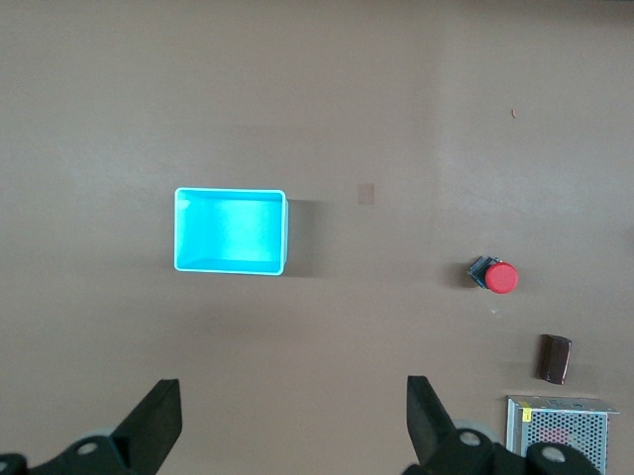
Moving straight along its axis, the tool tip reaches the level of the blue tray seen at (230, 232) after four hundred millimetres.
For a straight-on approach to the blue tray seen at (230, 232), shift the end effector one hundred twenty-one millimetres left and forty-two millimetres up.
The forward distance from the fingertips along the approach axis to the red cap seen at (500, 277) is two hundred ninety-nine millimetres.
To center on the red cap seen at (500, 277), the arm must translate right.
